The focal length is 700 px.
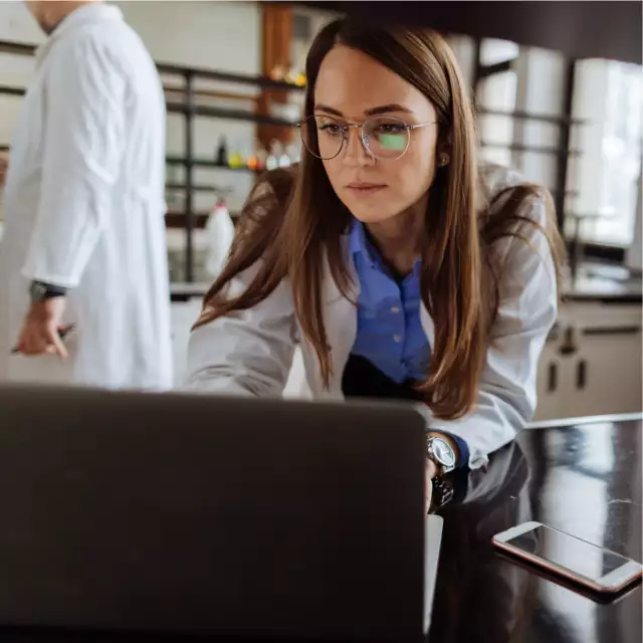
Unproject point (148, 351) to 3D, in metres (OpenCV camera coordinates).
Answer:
(-0.41, 0.07, 1.66)

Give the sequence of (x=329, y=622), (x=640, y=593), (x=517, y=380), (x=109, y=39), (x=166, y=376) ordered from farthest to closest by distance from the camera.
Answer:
(x=166, y=376), (x=109, y=39), (x=517, y=380), (x=640, y=593), (x=329, y=622)

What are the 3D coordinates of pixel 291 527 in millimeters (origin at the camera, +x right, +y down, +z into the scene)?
(-18, 128, 434)

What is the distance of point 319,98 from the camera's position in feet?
2.94

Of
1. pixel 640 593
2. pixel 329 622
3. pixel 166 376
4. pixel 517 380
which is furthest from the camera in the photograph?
pixel 166 376

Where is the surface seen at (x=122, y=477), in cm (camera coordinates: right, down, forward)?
(-12, 10, 43)

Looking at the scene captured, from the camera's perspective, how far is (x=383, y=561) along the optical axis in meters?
0.44

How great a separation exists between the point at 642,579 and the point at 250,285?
637mm

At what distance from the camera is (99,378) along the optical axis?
1.56 meters

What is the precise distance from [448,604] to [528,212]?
0.68 meters

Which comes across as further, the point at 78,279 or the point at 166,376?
the point at 166,376

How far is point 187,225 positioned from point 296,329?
1.37 m

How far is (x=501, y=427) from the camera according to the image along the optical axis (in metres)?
0.94

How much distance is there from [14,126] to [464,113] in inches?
42.6

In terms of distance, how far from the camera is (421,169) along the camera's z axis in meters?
0.91

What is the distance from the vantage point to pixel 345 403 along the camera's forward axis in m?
0.42

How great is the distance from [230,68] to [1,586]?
11.4 feet

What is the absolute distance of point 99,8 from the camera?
1.47 metres

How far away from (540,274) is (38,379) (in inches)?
43.1

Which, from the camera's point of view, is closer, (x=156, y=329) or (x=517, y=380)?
(x=517, y=380)

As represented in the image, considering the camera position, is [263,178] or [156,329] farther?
[156,329]

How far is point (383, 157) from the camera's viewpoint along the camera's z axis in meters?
0.86

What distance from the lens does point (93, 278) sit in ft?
5.05
